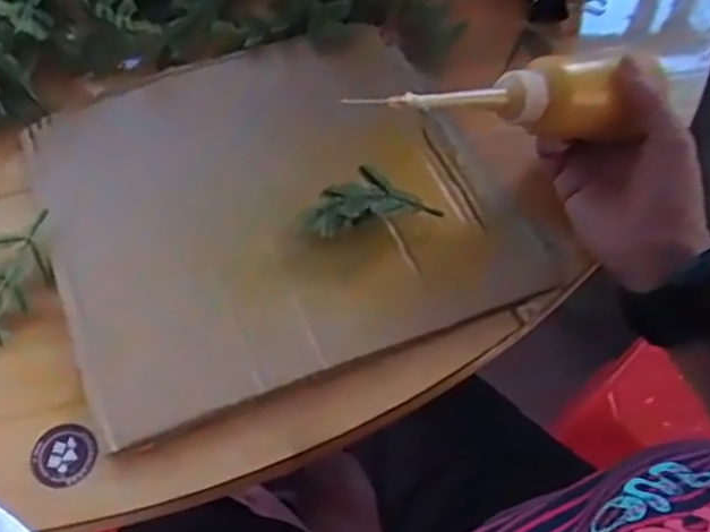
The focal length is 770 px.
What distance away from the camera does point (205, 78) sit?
21.38 inches

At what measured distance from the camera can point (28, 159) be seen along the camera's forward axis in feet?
1.638

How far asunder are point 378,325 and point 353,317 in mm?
15

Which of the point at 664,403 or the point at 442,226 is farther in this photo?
the point at 664,403

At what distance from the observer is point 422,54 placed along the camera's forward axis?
0.569 metres

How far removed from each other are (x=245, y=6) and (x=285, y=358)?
0.283m

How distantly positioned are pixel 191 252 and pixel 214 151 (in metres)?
0.088

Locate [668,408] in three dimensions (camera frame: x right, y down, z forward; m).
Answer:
(0.290, 0.131, 0.728)

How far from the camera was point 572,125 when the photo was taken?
0.453 metres

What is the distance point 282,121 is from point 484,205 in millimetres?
152

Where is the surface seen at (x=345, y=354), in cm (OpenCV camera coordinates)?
(-0.5, 4.9, 42.6)

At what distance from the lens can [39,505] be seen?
1.285 feet

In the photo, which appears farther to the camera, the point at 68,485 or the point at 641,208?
the point at 641,208

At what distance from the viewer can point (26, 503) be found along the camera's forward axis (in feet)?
1.290

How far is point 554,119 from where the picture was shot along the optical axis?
1.467 feet

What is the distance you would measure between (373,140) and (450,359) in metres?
0.159

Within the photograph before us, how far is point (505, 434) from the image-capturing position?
25.70 inches

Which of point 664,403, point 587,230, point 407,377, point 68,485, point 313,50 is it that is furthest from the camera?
point 664,403

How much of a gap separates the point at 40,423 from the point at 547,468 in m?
0.416

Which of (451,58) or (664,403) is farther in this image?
(664,403)

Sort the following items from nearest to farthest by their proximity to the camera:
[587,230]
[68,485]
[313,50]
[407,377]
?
1. [68,485]
2. [407,377]
3. [587,230]
4. [313,50]

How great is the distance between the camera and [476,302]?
461mm

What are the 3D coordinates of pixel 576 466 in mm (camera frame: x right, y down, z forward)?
(187, 170, 662)
